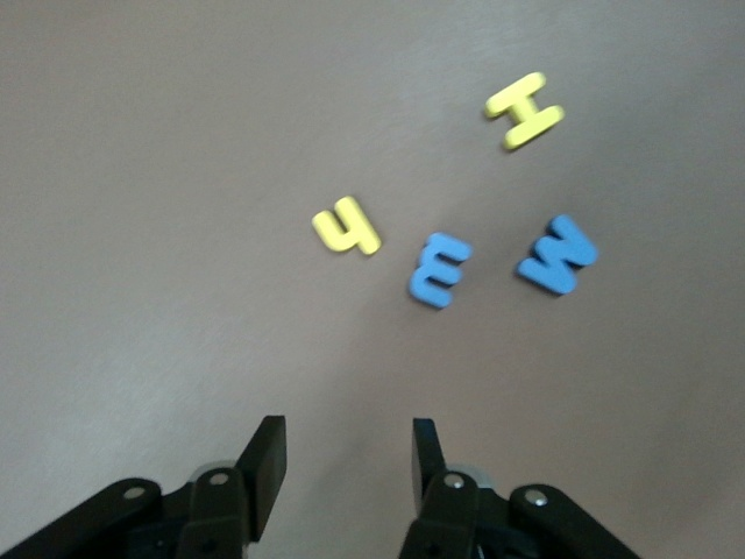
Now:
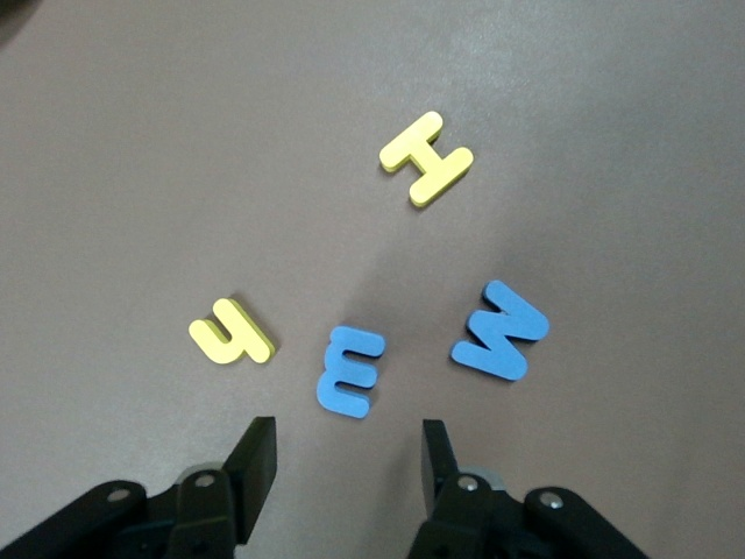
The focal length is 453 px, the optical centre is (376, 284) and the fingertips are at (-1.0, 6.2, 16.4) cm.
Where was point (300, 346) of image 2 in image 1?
[402, 243]
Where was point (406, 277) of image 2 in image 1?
[493, 202]
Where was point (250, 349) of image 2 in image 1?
[361, 242]
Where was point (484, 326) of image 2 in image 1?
[547, 250]
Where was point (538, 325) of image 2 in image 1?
[588, 254]
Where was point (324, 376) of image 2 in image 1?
[417, 271]
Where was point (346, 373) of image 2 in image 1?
[435, 271]
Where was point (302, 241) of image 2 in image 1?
[413, 161]
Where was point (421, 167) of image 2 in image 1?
[519, 116]
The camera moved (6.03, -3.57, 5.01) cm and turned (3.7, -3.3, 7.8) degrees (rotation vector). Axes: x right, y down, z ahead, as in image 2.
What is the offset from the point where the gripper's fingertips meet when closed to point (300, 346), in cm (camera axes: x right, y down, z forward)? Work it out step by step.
In image 1: (402, 243)
Lens distortion: small
Without the rotation = (402, 243) rotated by (-3.7, 3.3, -7.8) degrees = (424, 267)
Parallax in x = 424 - 300 = 124 px
Pixels from centre = 424 - 376 = 48 px
Depth = (focal length * move right - pixels from centre * move ahead) / parallax = (453 * 6.03 - 48 * 5.01) / 124 = (2731.59 - 240.48) / 124 = 2491.11 / 124 = 20.1 cm
Right of the camera = (x - centre x) * depth / focal length = (300 - 376) * 20.1 / 453 = -3.4 cm
Down from the camera = (y - centre y) * depth / focal length = (346 - 284) * 20.1 / 453 = 2.8 cm
Offset = (right, down, depth) - fingertips = (-3.4, 2.8, 20.1) - (-1.0, 6.2, 16.4) = (-2.4, -3.4, 3.7) cm
Would closing now pinch that exact spot? no
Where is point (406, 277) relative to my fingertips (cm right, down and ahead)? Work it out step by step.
In image 1: (493, 202)
Lens distortion: small
Without the rotation = (493, 202) rotated by (-3.7, 3.3, -7.8) degrees = (509, 214)
Parallax in x = 509 - 406 = 103 px
Pixels from centre = 509 - 376 = 133 px
Depth = (focal length * move right - pixels from centre * move ahead) / parallax = (453 * 6.03 - 133 * 5.01) / 103 = (2731.59 - 666.33) / 103 = 2065.26 / 103 = 20.1 cm
Right of the camera = (x - centre x) * depth / focal length = (406 - 376) * 20.1 / 453 = 1.3 cm
Down from the camera = (y - centre y) * depth / focal length = (277 - 284) * 20.1 / 453 = -0.3 cm
Offset = (right, down, depth) - fingertips = (1.3, -0.3, 20.1) - (-1.0, 6.2, 16.4) = (2.3, -6.5, 3.7) cm
Would closing now pinch that exact spot? no
